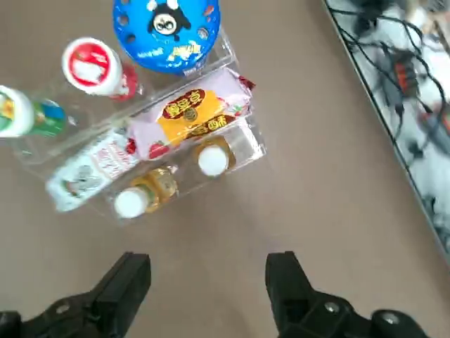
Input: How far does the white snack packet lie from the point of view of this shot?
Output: Roughly 14.3 in.
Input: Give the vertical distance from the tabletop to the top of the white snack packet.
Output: It reaches 6.6 in.
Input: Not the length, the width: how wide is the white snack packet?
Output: Around 2.2 in across.
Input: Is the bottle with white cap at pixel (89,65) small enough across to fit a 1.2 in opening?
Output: No.
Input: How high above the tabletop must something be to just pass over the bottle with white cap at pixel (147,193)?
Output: It reaches 6.3 in.
